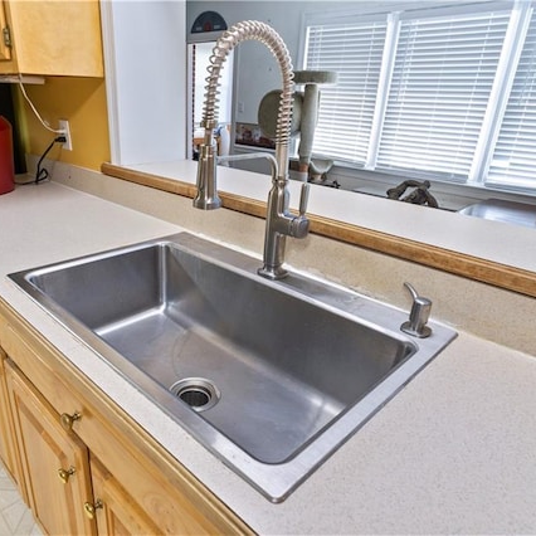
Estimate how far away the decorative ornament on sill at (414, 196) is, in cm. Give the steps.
Opposite edges: (385, 193), (438, 203)
Actual span ≈ 27.5 cm
Apparent span = sqrt((438 - 385)^2 + (203 - 193)^2) = 54 px
Focal length ≈ 430 px
Distance from the camera = focal length * actual span / apparent span = 430 * 27.5 / 54 = 219.0 cm
